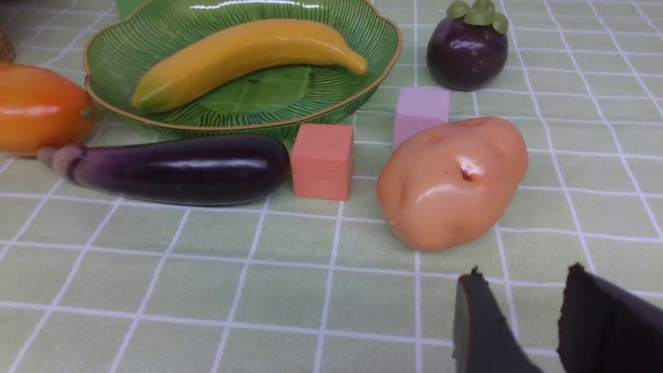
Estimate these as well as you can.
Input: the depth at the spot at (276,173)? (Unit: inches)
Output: 10.6
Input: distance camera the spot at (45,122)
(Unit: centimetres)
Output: 29.6
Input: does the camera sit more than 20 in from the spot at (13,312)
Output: no
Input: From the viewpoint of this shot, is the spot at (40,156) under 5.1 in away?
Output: no
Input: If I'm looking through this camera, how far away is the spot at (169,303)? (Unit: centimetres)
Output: 24.5
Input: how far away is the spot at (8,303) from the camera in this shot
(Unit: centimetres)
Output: 24.7
